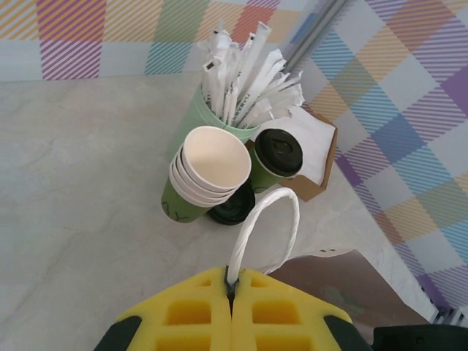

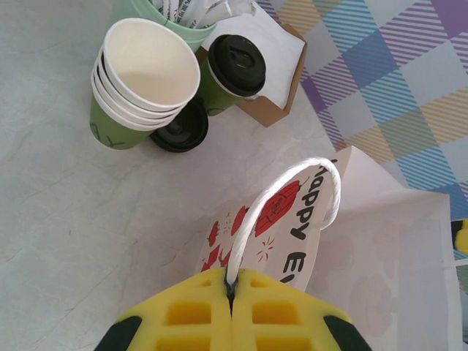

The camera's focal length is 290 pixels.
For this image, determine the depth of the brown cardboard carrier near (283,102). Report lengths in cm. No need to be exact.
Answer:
52 centimetres
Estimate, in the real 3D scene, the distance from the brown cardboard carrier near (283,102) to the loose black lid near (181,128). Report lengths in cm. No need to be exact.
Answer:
21 centimetres
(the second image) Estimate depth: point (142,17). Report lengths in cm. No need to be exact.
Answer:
28 centimetres
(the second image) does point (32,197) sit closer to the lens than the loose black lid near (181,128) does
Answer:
Yes
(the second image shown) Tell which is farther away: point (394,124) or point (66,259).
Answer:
Point (394,124)
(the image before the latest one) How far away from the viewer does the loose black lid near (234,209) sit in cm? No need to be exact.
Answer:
48 centimetres
